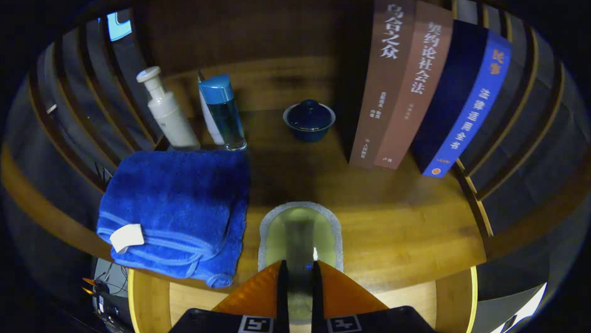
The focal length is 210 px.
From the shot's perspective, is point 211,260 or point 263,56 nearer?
point 211,260

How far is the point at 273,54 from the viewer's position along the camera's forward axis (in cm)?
28.2

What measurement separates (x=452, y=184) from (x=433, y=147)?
8.3 centimetres

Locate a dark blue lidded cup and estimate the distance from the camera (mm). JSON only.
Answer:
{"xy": [309, 120], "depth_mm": 284}

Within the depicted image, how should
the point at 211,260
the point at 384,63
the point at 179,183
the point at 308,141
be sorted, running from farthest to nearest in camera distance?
the point at 308,141
the point at 179,183
the point at 211,260
the point at 384,63

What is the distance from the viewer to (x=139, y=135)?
0.887ft

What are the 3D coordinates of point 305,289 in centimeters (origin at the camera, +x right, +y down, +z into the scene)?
(0.6, 9.8, 11.9)

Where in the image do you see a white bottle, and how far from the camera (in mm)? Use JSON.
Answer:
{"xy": [168, 110], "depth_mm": 241}

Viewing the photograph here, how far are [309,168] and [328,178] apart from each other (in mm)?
32

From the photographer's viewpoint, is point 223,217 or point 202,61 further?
point 202,61

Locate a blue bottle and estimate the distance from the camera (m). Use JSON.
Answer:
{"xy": [222, 110], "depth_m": 0.246}

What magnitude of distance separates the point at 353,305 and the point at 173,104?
31.8cm

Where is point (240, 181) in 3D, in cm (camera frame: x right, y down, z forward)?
(-6.5, 2.0, 23.6)

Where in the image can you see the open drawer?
(151, 308)

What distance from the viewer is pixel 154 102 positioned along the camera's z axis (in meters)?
0.222

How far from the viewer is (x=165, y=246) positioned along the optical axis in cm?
16.6

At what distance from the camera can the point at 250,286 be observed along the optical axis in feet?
0.310

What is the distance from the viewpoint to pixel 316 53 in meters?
0.279

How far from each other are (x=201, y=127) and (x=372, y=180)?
0.318m

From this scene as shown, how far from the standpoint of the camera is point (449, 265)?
17.1 centimetres

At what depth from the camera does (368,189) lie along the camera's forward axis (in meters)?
0.258

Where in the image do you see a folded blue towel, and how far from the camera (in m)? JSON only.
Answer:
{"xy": [174, 214], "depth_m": 0.176}

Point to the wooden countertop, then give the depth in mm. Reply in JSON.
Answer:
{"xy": [409, 220], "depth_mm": 222}
